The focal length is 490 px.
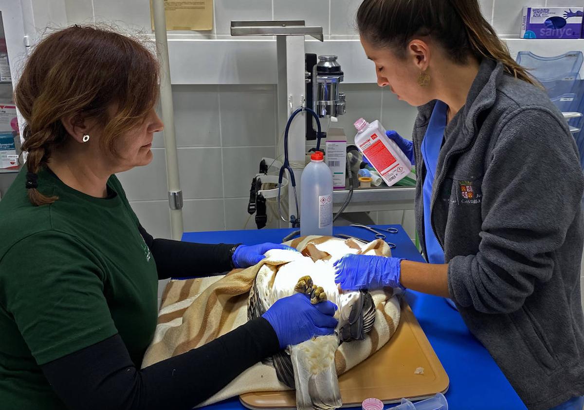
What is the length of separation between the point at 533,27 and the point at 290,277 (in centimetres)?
181

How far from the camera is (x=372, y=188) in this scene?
70.8 inches

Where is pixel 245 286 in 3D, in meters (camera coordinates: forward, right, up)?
(1.12, -0.11, -0.19)

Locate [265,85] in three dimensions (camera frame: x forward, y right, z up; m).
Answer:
(2.18, -0.12, 0.53)

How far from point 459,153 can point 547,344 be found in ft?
1.41

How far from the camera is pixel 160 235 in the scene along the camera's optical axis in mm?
2352

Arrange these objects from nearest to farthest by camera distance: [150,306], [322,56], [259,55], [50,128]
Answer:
[50,128] → [150,306] → [322,56] → [259,55]

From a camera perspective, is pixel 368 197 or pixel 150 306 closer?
pixel 150 306

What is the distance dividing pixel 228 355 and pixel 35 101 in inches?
22.3

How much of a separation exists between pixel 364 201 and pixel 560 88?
107 centimetres

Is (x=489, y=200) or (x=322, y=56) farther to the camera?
(x=322, y=56)

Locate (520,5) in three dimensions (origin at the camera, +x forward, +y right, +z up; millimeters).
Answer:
(2186, 1025, 896)

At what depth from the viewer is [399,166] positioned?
1.78 meters

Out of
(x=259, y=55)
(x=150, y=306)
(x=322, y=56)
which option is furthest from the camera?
(x=259, y=55)

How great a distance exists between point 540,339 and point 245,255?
72 centimetres

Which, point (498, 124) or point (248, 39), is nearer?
point (498, 124)

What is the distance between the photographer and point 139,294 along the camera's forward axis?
968 mm

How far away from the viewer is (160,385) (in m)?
0.84

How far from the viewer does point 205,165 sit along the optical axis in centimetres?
226

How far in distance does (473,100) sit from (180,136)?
4.93ft

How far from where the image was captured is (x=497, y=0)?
2172 millimetres

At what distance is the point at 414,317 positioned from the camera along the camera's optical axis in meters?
1.13

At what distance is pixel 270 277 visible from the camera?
109 cm
